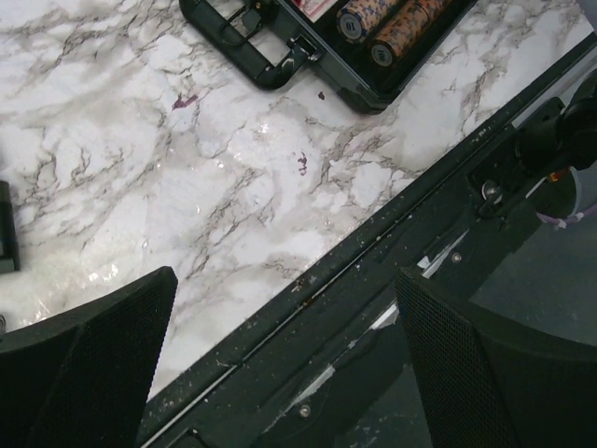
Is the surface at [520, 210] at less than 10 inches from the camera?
No.
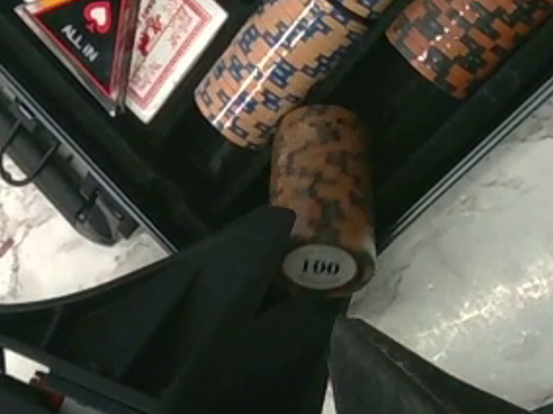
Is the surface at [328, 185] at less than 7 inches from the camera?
No.
